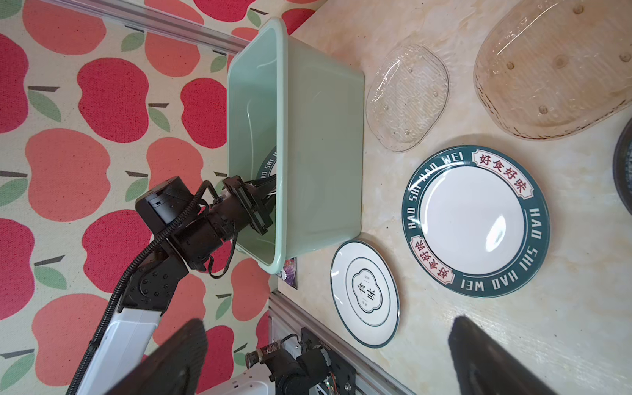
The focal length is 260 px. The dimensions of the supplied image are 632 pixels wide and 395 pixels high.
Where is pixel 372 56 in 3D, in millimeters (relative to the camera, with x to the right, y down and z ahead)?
(105, -245, 456)

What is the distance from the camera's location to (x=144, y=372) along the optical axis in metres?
0.07

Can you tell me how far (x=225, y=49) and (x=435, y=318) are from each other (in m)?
0.82

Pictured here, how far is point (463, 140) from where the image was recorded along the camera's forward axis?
1.095 ft

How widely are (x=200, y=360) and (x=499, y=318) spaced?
0.35 m

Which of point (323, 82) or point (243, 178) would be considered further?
point (243, 178)

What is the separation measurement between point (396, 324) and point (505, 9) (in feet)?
1.43

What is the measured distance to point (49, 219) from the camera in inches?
22.35

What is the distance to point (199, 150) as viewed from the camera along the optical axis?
0.73m

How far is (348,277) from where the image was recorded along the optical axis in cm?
53.3

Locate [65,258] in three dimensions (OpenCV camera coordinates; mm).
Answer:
(-544, 122, 585)

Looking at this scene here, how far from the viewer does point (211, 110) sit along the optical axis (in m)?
0.75

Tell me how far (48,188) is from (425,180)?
0.75m

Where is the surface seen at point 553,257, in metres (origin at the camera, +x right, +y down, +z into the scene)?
(0.256, 0.061, 0.264)

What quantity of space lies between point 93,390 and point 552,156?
0.59 m

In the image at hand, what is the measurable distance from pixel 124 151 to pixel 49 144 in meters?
0.12

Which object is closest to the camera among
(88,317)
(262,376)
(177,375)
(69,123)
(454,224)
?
(177,375)

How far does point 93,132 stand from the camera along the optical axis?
1.968 ft

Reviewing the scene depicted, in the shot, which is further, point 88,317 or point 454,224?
point 88,317

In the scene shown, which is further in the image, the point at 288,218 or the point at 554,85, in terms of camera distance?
the point at 288,218

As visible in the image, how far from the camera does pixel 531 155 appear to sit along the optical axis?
0.897ft

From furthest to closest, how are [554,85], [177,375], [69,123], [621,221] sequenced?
[69,123], [554,85], [621,221], [177,375]

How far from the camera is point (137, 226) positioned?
2.160 ft
